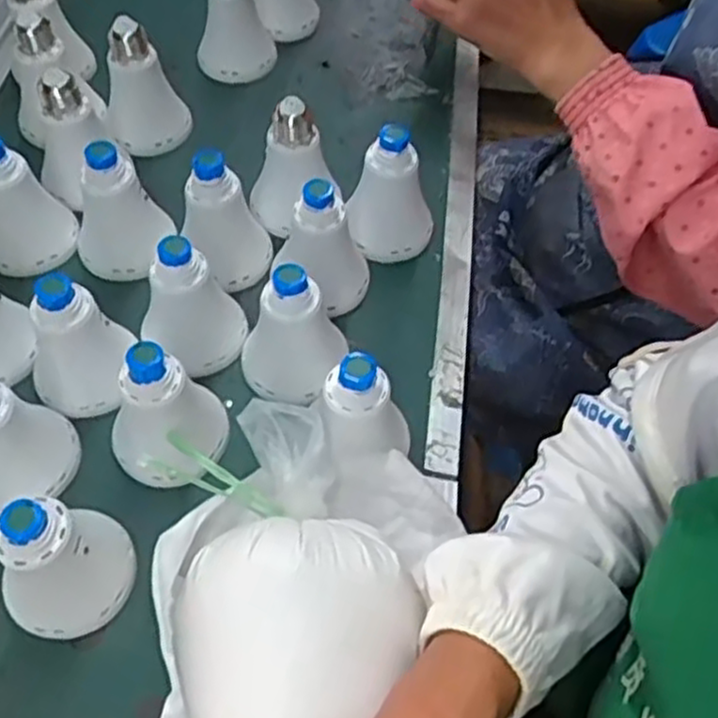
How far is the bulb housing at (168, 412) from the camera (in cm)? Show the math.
Edge pixels: (155, 342), (156, 488)
Real size ~ 7.8 cm
Apparent size = sqrt((156 - 155)**2 + (488 - 342)**2) = 146 px
Focal length ~ 750 px
Distance = focal length * real size / apparent size = 750 * 7.8 / 146 = 40.1 cm
